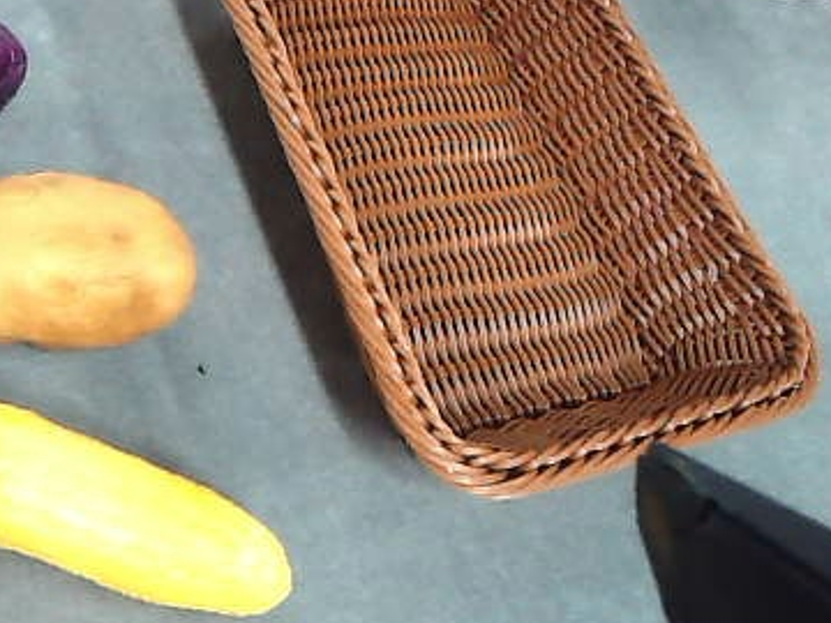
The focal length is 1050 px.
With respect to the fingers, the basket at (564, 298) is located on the right.
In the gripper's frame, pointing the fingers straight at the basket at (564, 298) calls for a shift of 12.4 centimetres right and 10.4 centimetres down.
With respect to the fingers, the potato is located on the left.
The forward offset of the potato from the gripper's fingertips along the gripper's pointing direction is 20.8 centimetres.
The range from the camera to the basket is 47.1 centimetres.
